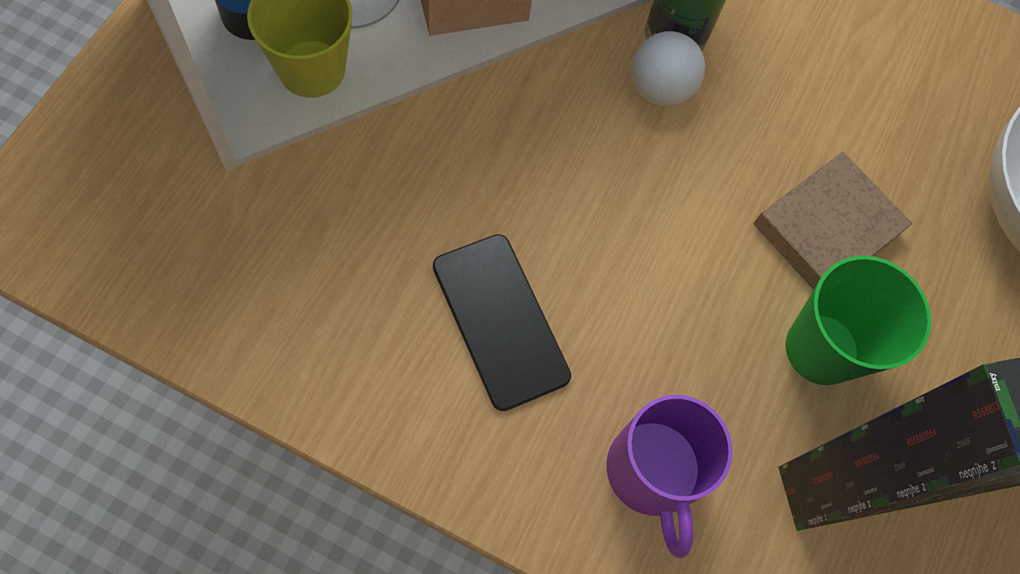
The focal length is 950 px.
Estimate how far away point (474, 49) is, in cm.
89.2
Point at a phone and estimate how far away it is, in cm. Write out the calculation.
Location: (501, 322)
Endpoints: (468, 245), (535, 398)
Apparent size = sqrt((535 - 468)^2 + (398 - 245)^2) = 167 px
Physical size ≈ 14.6 cm
Depth = focal length * physical size / apparent size = 950 * 14.6 / 167 = 83.1 cm
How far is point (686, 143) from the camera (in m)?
0.886
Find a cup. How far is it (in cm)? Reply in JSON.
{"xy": [304, 38], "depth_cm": 87.2}
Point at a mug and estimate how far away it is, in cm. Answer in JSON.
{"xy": [671, 462], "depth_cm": 77.7}
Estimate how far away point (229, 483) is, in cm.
162.9
